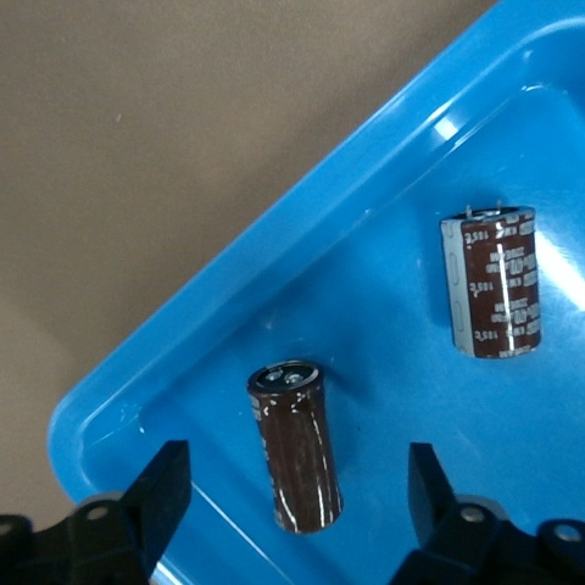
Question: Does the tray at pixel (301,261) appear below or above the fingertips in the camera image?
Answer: Above.

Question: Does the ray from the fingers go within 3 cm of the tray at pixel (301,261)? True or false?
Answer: False.

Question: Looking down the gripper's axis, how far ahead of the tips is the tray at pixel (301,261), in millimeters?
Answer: 14 mm.

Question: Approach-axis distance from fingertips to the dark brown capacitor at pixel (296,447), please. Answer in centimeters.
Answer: 1.0 cm.

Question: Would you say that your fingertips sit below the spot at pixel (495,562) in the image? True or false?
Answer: False.

